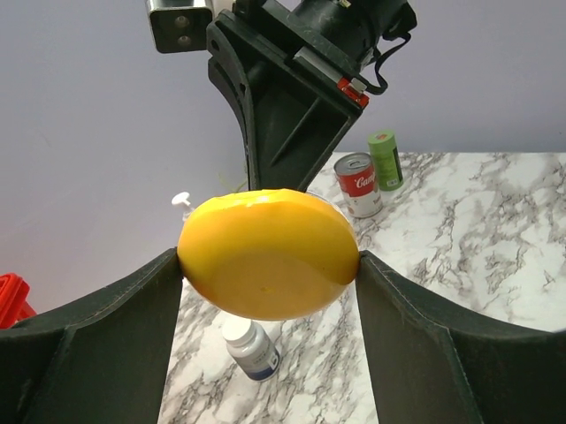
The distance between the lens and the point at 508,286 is 42.8 cm.
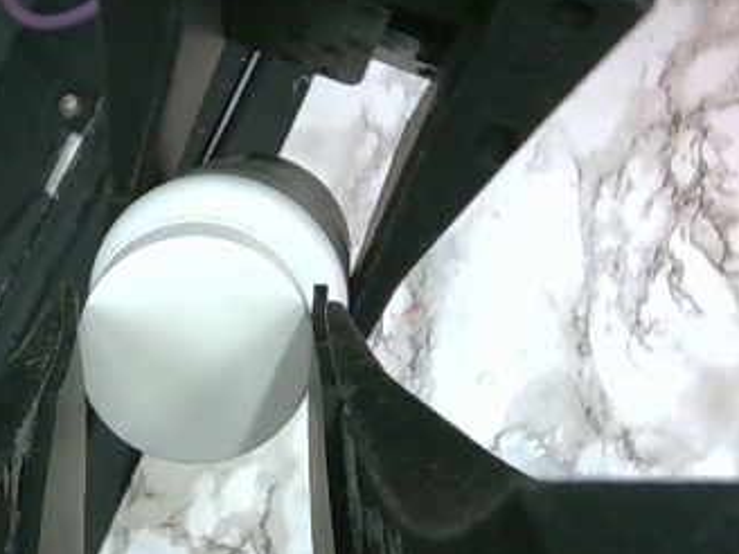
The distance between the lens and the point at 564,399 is 43.1 cm.
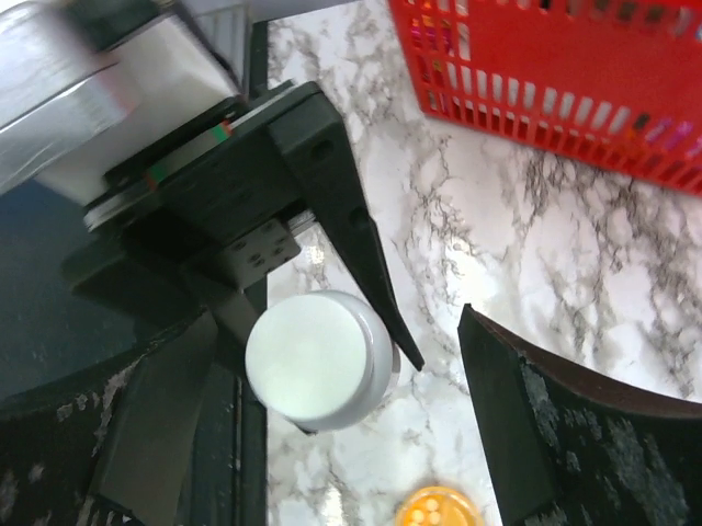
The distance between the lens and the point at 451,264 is 44.2 cm.
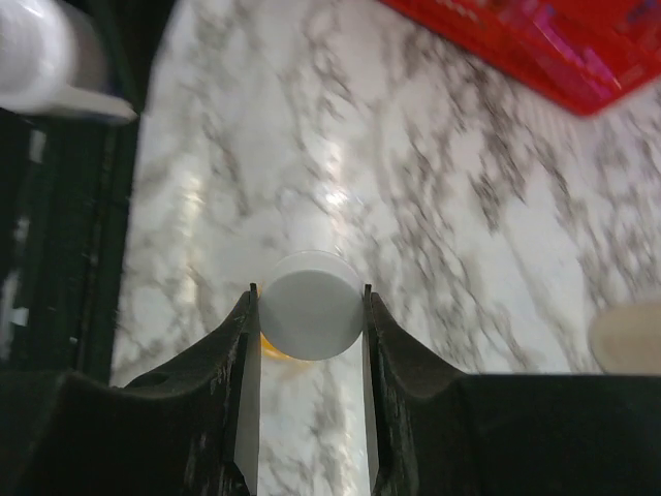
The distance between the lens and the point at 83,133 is 42.4 cm.
